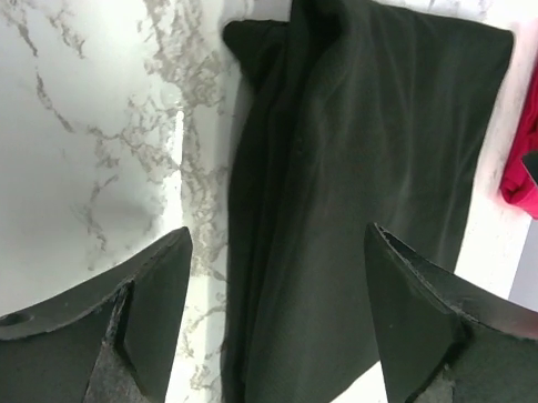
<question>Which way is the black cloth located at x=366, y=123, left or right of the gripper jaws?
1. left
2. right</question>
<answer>2</answer>
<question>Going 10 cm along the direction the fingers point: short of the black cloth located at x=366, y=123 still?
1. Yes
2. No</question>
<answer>2</answer>
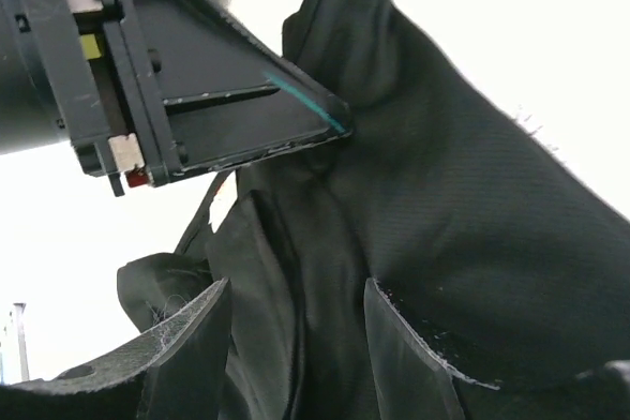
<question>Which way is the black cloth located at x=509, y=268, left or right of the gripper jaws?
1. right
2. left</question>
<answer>1</answer>
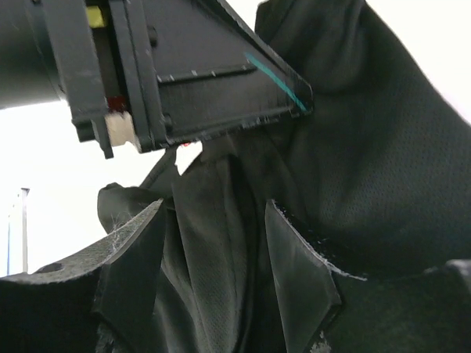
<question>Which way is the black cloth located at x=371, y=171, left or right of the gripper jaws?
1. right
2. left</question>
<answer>1</answer>
